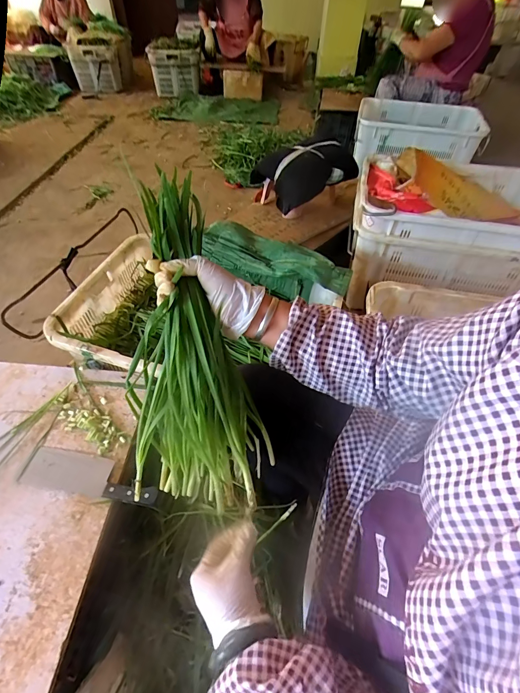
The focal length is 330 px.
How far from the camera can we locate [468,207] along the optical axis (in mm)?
1222

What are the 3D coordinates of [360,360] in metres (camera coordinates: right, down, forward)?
(0.126, 0.018, 0.419)

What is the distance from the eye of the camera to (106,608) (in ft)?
1.970

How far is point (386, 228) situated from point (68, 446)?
3.365 feet

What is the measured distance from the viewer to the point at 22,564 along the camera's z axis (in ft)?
1.701

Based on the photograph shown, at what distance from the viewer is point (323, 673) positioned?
29.4 cm

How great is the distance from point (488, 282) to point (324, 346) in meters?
1.036

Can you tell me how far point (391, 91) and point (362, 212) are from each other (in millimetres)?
1227

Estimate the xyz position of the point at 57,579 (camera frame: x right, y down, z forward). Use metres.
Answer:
(-0.314, 0.361, 0.507)

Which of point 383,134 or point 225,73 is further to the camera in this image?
point 225,73

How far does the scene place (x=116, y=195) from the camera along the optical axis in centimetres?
180.4

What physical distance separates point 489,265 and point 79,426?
127.8 cm

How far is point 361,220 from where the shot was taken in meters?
1.018

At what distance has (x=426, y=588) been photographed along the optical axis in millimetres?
225

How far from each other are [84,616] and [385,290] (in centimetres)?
97.8

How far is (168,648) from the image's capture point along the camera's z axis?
580mm

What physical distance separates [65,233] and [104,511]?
144.1 centimetres

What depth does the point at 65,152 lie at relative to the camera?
207.9 cm

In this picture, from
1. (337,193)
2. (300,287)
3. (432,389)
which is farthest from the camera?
(337,193)

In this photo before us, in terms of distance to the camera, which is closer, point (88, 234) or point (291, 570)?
point (291, 570)

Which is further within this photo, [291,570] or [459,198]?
[459,198]

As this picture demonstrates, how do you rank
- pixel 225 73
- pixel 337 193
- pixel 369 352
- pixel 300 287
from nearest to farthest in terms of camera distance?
pixel 369 352, pixel 300 287, pixel 337 193, pixel 225 73

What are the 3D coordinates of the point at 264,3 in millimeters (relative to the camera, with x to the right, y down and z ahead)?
(21, -1654, 1622)
